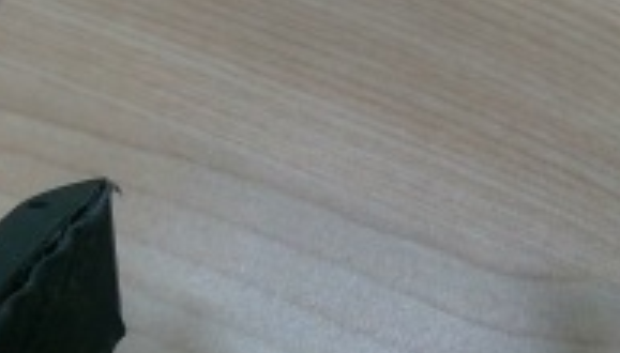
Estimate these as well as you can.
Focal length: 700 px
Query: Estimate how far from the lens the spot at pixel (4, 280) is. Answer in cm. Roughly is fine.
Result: The spot at pixel (4, 280) lies at roughly 7 centimeters from the camera.
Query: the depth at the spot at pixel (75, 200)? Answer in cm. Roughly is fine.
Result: From where the picture was taken, the spot at pixel (75, 200) is about 9 centimeters away.
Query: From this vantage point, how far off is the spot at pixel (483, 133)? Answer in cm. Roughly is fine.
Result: From the lens, the spot at pixel (483, 133) is about 13 centimeters away.
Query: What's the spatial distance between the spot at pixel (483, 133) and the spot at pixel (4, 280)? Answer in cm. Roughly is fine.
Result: The 3D distance between the spot at pixel (483, 133) and the spot at pixel (4, 280) comes to 9 centimeters.
